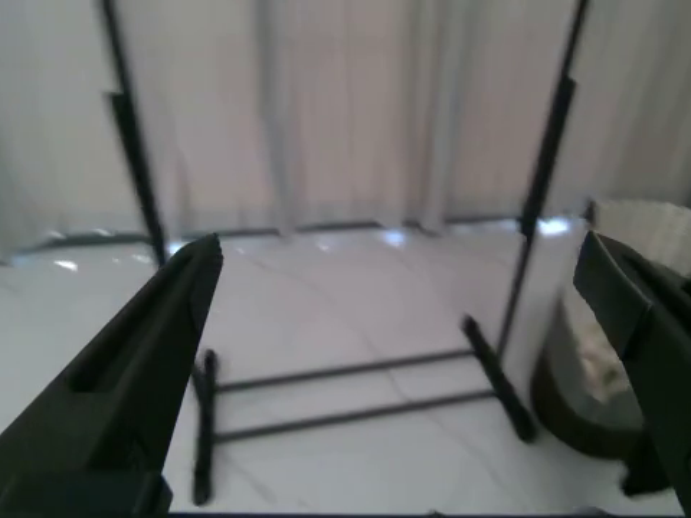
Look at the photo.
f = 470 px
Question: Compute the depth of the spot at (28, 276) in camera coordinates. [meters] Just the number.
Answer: 1.53

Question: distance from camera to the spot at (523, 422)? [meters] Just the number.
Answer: 1.05

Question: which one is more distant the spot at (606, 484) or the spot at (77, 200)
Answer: spot at (77, 200)

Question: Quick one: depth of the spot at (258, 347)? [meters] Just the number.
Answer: 1.28

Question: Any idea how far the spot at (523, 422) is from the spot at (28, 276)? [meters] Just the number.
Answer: 1.54

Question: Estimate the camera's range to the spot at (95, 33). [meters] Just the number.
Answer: 1.29

